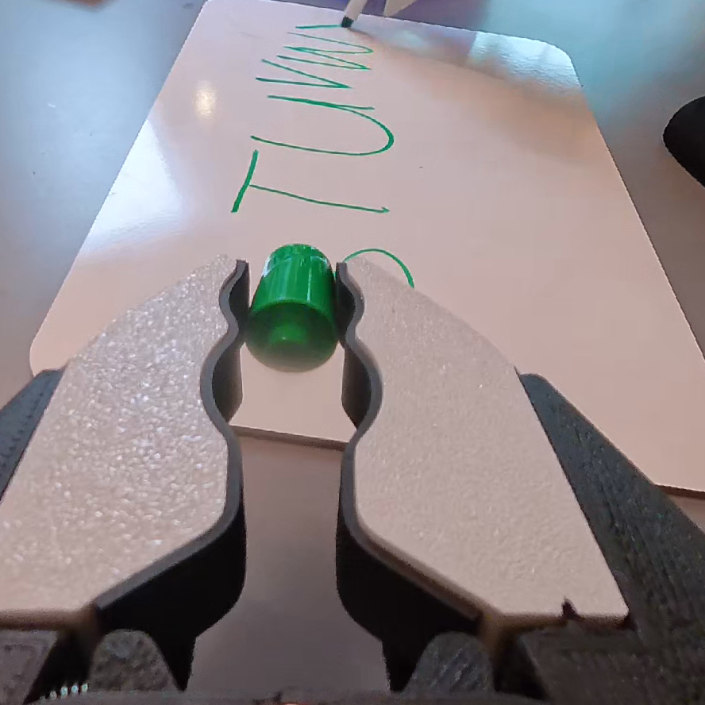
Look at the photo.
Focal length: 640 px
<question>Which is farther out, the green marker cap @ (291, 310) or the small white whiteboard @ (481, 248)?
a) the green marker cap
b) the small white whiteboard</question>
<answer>b)</answer>
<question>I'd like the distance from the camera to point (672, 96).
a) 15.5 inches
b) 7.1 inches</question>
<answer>a)</answer>
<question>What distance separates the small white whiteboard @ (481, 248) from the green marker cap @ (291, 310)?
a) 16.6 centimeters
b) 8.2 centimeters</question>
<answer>a)</answer>
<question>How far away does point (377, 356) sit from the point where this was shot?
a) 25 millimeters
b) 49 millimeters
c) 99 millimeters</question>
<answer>c)</answer>
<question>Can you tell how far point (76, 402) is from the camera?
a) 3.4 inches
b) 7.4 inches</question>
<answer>a)</answer>
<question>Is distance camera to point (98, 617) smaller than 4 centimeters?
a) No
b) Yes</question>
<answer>a)</answer>
